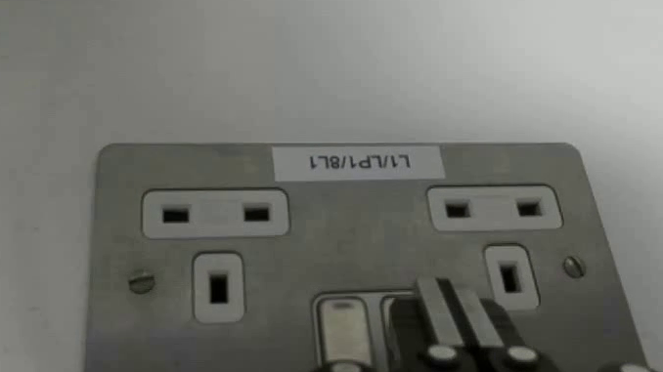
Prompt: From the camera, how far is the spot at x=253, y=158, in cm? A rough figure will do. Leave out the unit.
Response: 20

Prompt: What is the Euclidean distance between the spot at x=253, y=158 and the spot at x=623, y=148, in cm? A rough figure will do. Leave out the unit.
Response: 12

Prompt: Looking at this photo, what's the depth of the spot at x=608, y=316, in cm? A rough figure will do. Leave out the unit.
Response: 19

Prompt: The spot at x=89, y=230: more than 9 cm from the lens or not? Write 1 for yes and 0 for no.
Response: 1

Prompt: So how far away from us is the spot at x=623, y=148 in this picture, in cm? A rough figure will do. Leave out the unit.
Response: 22

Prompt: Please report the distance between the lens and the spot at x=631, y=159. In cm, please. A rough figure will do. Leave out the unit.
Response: 22

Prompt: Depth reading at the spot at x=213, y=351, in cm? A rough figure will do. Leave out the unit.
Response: 16

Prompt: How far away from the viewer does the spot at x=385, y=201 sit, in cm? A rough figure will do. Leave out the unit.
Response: 20

